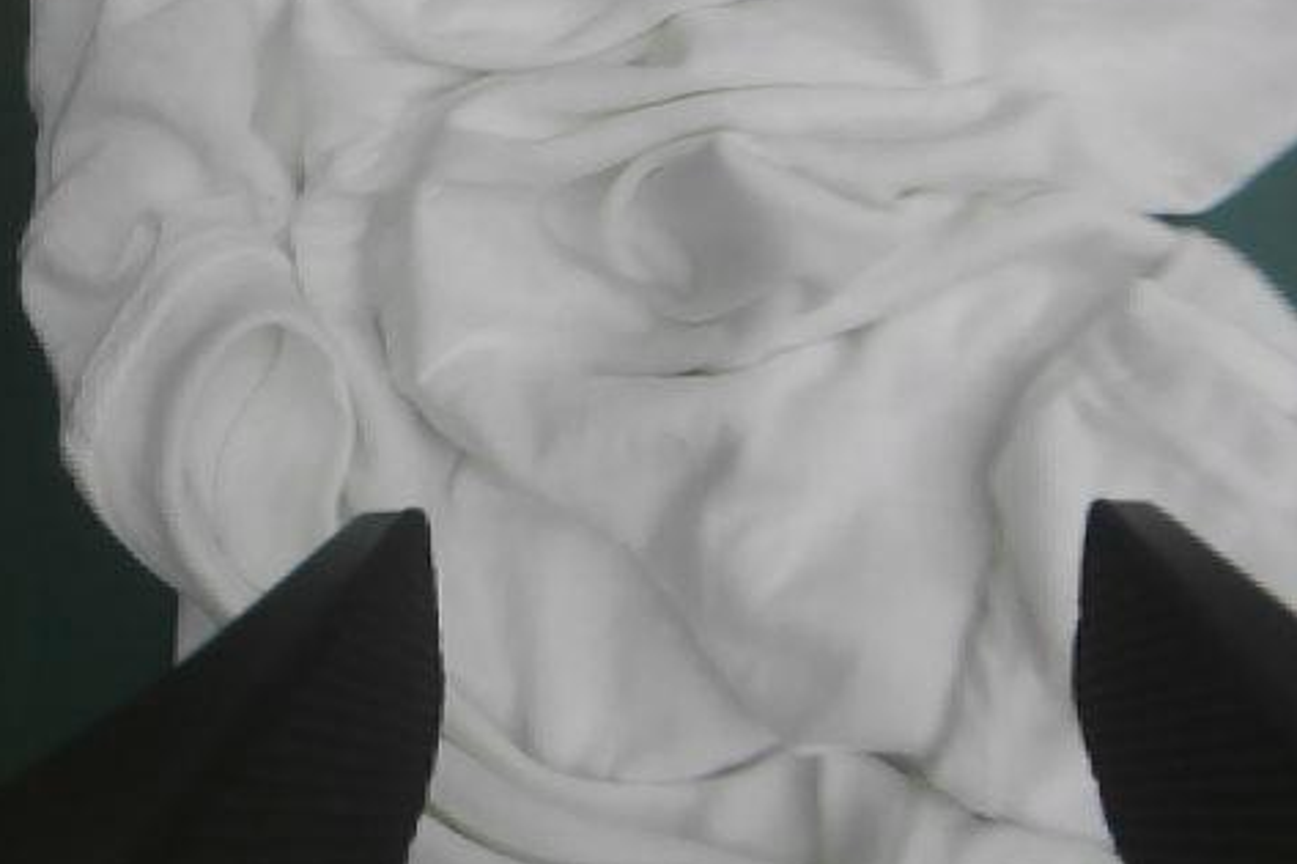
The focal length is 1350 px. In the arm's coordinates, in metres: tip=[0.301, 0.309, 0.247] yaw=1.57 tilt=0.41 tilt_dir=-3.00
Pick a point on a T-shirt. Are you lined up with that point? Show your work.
T-shirt: at (730, 201)
Going straight down, the gripper lands at: (774, 431)
Offset right in the image ≈ -0.009 m
Offset up in the image ≈ 0.047 m
Image right, in the arm's axes = (cos(yaw), sin(yaw)) = (cos(1.57), sin(1.57)) = (0.001, 1.000)
Image up, in the arm's axes = (-sin(yaw), cos(yaw)) = (-1.000, 0.001)
Move = offset right × image right + offset up × image up = -0.009 × (0.001, 1.000) + 0.047 × (-1.000, 0.001) = (-0.047, -0.009) m
Goal = tip + move = (0.301, 0.309) + (-0.047, -0.009) = (0.254, 0.300) m
Length of the move = √((-0.047)² + (-0.009)²) = 0.048 m
Lined up (within 0.02 m)? 0.048 ≥ 0.02, so no
